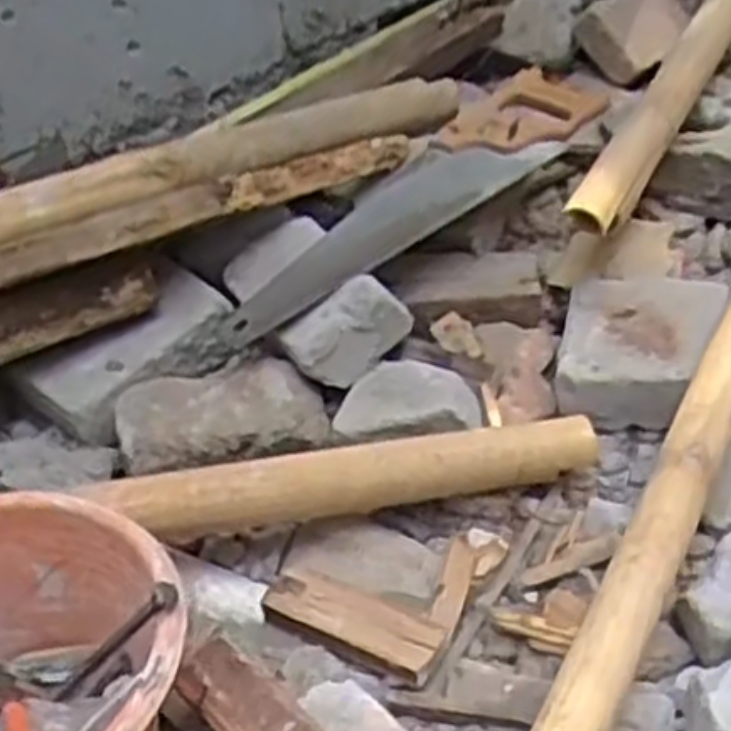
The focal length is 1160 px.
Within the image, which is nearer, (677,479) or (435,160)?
(677,479)

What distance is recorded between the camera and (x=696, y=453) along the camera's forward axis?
90.9 cm

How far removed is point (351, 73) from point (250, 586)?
25.71 inches

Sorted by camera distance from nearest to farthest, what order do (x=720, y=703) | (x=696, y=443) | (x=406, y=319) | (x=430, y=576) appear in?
(x=720, y=703) → (x=696, y=443) → (x=430, y=576) → (x=406, y=319)

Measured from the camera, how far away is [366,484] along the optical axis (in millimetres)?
1020

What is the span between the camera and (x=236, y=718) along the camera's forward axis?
2.728 feet

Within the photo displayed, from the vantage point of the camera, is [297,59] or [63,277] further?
[297,59]

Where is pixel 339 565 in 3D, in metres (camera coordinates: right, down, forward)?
(-0.022, 0.174, 1.001)

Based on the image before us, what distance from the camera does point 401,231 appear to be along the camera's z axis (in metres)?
1.219

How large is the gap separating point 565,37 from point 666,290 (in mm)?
537

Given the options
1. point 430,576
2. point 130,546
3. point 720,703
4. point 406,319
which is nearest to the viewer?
point 720,703

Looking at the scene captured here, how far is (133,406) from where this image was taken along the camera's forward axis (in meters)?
1.077

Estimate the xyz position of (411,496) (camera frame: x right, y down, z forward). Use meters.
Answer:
(0.042, 0.118, 1.039)

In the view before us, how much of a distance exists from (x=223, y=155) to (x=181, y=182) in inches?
3.11

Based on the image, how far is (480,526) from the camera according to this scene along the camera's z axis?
1.067 meters

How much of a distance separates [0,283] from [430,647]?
509 millimetres

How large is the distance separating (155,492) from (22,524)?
0.138 meters

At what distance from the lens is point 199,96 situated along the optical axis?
53.79 inches

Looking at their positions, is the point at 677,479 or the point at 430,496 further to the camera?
the point at 430,496

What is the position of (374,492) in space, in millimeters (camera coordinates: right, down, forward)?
(9, 114, 1028)

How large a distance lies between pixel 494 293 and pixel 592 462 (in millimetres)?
227

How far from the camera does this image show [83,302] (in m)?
1.157

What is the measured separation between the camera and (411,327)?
1.133 metres
